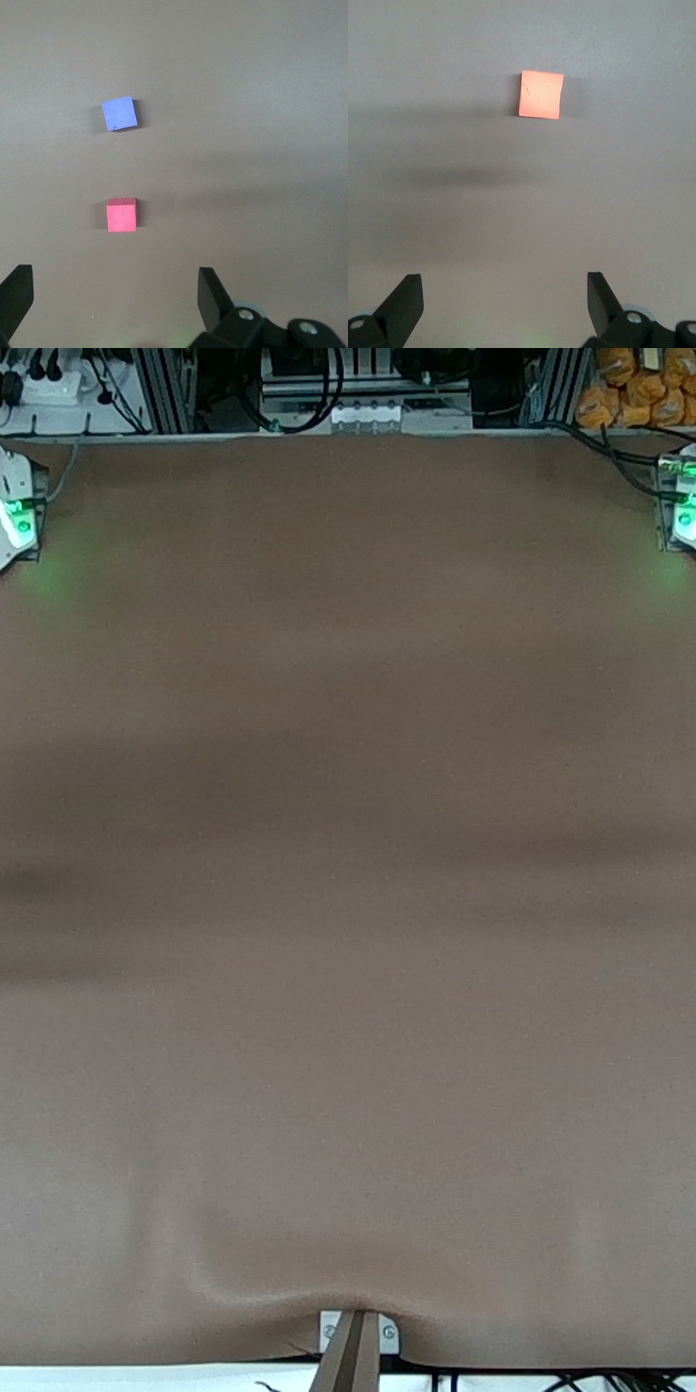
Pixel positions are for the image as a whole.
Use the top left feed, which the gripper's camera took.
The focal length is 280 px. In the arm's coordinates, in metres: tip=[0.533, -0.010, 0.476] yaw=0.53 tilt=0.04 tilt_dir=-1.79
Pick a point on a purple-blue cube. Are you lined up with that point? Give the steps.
Purple-blue cube: at (119, 114)
Going straight down, the gripper lands at: (135, 178)
Offset right in the image ~ -0.028 m
Offset up in the image ~ 0.139 m
Image right, in the arm's axes = (cos(yaw), sin(yaw)) = (cos(0.53), sin(0.53)) = (0.863, 0.506)
Image up, in the arm's axes = (-sin(yaw), cos(yaw)) = (-0.506, 0.863)
Move = offset right * image right + offset up * image up = -0.028 * (0.863, 0.506) + 0.139 * (-0.506, 0.863) = (-0.094, 0.106) m
Goal = tip + move = (0.533, -0.010) + (-0.094, 0.106) = (0.439, 0.096) m
Distance to move = sqrt((-0.094)**2 + 0.106**2) = 0.142 m
Lined up (within 0.02 m)? 0.142 >= 0.02, so no
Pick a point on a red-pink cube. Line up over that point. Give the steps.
Red-pink cube: at (121, 215)
Going straight down, the gripper lands at: (135, 178)
Offset right in the image ~ -0.030 m
Offset up in the image ~ -0.071 m
Image right, in the arm's axes = (cos(yaw), sin(yaw)) = (cos(0.53), sin(0.53)) = (0.863, 0.506)
Image up, in the arm's axes = (-sin(yaw), cos(yaw)) = (-0.506, 0.863)
Move = offset right * image right + offset up * image up = -0.030 * (0.863, 0.506) + (-0.071) * (-0.506, 0.863) = (0.010, -0.076) m
Goal = tip + move = (0.533, -0.010) + (0.010, -0.076) = (0.543, -0.086) m
Distance to move = sqrt(0.010**2 + (-0.076)**2) = 0.077 m
Lined up already (within 0.02 m)? 0.077 >= 0.02, so no
